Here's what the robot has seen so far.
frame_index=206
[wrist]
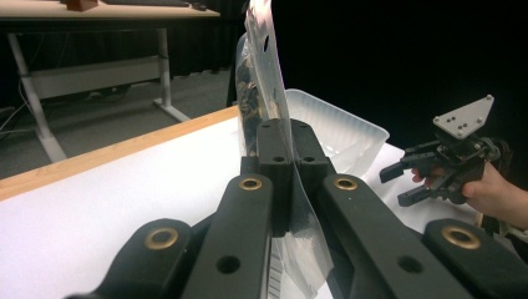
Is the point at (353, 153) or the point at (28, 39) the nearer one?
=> The point at (353, 153).
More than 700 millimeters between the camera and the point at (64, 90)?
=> Yes.
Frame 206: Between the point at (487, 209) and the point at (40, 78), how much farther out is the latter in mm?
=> 959 millimeters.
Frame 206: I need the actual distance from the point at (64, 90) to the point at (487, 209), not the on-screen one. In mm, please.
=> 1833 millimeters.
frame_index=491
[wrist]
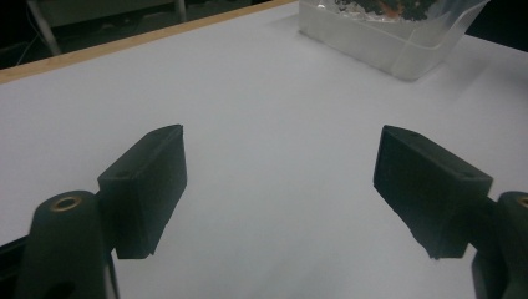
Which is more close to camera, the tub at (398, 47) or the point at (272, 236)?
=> The point at (272, 236).
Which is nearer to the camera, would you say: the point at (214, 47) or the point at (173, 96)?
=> The point at (173, 96).
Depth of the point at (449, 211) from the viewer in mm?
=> 73 millimeters.
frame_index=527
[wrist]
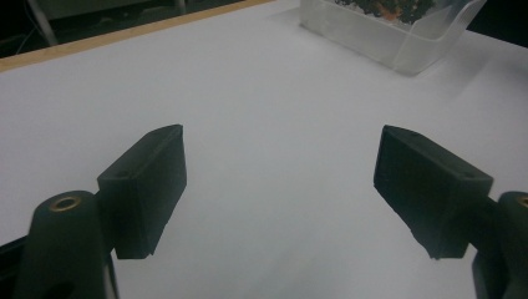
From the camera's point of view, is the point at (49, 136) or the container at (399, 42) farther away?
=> The container at (399, 42).
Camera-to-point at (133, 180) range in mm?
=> 69 millimeters.
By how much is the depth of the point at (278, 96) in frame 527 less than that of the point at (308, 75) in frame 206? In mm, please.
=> 759 millimeters.
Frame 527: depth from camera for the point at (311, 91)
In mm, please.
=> 318 millimeters.
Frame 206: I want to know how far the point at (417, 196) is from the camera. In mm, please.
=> 387 millimeters.
